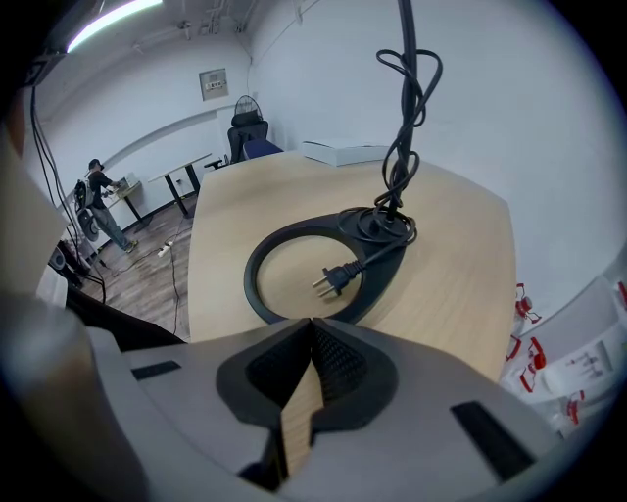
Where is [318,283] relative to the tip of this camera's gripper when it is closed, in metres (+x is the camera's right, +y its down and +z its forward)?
(0.011, -0.017, 0.038)

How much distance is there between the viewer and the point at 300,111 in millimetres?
1210

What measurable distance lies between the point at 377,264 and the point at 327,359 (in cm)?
10.2

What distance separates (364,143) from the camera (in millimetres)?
511

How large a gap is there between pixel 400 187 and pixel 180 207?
261.1 cm

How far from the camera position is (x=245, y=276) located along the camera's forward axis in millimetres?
149

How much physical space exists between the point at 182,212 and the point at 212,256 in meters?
2.440

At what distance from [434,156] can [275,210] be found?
84.6 cm

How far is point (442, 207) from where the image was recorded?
10.37 inches

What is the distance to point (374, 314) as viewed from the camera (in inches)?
4.89

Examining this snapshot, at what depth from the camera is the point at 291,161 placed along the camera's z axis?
0.552m

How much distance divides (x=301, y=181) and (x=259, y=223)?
0.190 m

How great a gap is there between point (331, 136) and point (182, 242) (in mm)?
1876

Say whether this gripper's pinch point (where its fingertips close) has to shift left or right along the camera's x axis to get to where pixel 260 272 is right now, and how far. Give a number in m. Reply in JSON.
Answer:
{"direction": "left", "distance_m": 0.055}

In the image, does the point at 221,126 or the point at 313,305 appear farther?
the point at 221,126

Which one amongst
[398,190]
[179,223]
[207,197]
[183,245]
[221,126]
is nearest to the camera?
[398,190]

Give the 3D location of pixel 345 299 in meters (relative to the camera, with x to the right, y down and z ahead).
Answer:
(0.030, 0.050, 0.136)

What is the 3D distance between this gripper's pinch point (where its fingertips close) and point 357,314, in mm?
43

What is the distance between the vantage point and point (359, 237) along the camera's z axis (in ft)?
0.516

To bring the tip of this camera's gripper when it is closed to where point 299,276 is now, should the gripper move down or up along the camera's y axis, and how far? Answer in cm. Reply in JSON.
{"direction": "up", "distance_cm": 2.1}

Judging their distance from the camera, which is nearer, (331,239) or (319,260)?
(319,260)

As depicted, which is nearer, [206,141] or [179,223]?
[179,223]

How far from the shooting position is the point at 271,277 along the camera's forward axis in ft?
0.514

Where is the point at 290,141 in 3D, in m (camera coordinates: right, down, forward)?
(-0.303, -1.340, 1.629)

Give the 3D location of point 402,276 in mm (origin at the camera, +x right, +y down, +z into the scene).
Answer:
(99, 32, 151)

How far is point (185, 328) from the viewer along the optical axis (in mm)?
720

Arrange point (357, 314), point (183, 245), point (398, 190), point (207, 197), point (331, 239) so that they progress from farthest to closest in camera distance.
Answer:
point (183, 245)
point (207, 197)
point (331, 239)
point (398, 190)
point (357, 314)
